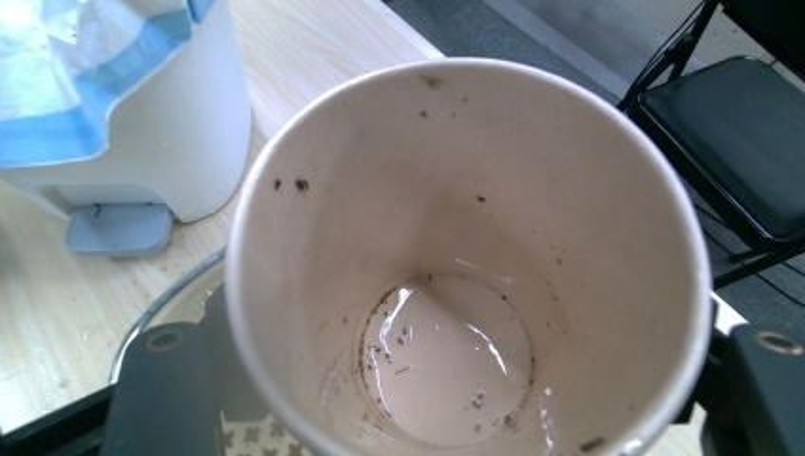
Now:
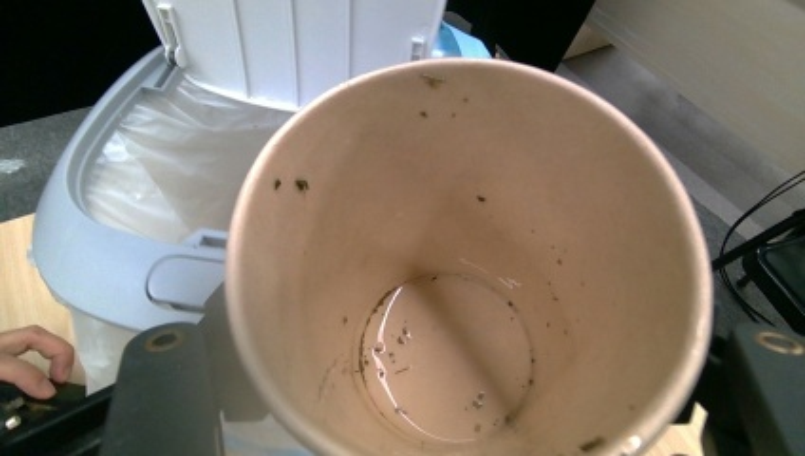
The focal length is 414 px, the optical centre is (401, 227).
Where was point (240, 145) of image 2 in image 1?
out of view
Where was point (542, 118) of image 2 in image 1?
moved
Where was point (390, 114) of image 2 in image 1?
moved
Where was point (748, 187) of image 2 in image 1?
[641, 65]
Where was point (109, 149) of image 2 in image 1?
out of view
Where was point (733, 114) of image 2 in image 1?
out of view
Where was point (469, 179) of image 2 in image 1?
moved
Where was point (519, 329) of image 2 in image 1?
moved
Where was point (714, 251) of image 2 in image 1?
hidden
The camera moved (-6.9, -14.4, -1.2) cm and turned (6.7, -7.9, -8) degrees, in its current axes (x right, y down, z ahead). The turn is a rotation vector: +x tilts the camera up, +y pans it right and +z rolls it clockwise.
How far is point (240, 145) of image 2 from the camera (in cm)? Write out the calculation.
Match in image 1: out of view, so can't triangulate
Depth ≈ 30.5 cm
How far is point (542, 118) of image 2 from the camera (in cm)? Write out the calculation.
Match in image 1: it moved, so can't triangulate
Depth ≈ 9.3 cm
